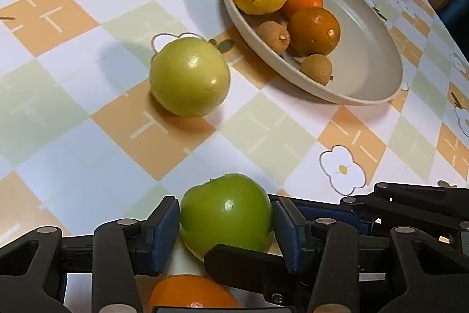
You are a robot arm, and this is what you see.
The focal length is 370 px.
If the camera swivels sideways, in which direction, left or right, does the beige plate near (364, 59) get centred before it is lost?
Right.
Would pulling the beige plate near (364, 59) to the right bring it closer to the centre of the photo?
No.
